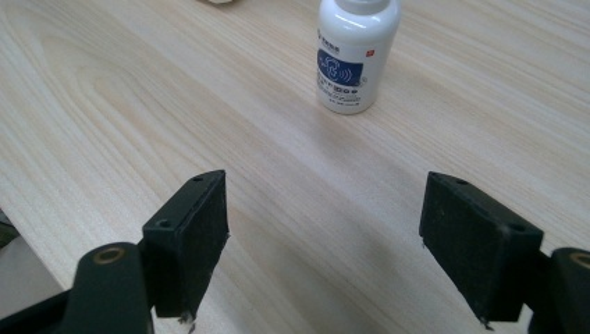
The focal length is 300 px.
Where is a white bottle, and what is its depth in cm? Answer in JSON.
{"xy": [359, 22], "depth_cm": 10.5}
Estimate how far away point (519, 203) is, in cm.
12.9
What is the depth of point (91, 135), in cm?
14.9
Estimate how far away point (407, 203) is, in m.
0.131
